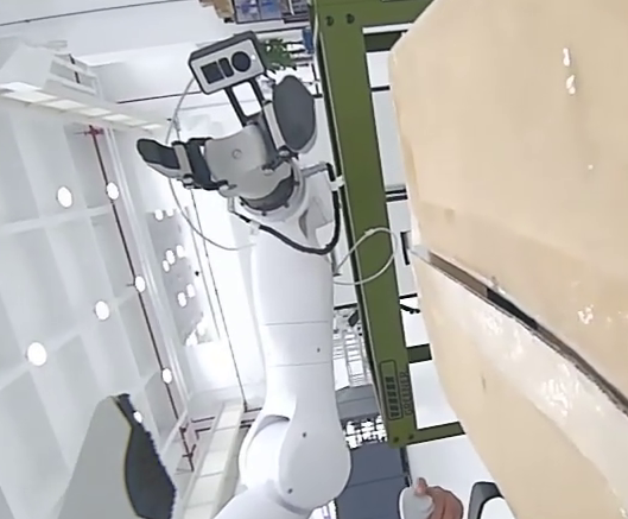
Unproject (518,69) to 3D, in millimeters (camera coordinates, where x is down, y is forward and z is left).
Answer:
(-53, 160, -55)

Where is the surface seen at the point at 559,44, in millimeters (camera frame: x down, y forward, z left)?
(-49, 129, -54)

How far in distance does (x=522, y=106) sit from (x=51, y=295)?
7.033 metres

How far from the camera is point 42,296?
6473 mm

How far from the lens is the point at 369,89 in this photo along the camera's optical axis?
0.795m

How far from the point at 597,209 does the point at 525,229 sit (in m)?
0.053

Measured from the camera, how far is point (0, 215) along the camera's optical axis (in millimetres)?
6215

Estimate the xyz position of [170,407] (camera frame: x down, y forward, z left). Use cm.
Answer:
(195.5, 764.0, 191.5)

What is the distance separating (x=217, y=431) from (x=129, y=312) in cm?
184.4

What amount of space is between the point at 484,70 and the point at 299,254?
18.33 inches

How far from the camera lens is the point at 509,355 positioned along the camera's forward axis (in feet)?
0.712

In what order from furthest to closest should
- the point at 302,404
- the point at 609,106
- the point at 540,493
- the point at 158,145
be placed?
the point at 302,404 > the point at 158,145 > the point at 540,493 > the point at 609,106

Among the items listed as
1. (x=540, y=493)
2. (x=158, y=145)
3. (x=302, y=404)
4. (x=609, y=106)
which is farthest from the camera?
(x=302, y=404)

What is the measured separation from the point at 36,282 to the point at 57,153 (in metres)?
1.633

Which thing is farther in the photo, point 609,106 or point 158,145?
point 158,145

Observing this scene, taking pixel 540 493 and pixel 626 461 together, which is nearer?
pixel 626 461

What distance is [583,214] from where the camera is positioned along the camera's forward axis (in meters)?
0.133

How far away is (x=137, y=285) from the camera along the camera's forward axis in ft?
25.502

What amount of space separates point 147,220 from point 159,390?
7.004 ft

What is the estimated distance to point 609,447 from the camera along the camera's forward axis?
136mm

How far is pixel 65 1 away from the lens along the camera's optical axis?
233.60 inches

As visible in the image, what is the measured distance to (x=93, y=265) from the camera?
24.144ft

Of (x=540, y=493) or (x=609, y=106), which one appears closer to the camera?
(x=609, y=106)
